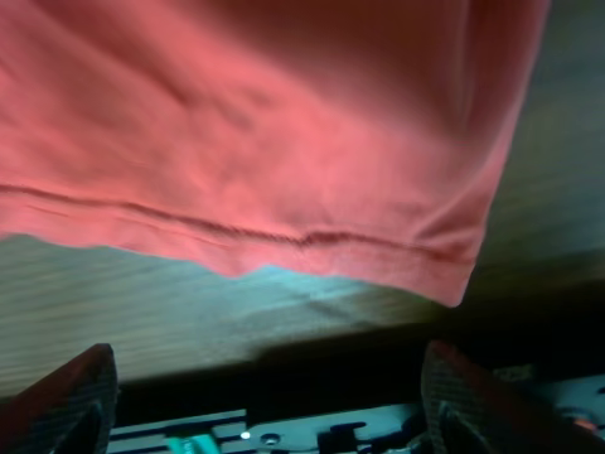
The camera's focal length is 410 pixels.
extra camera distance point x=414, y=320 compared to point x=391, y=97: 7.7 cm
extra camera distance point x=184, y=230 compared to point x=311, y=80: 2.8 cm
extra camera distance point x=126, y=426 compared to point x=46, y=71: 9.1 cm
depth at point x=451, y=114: 10.9 cm
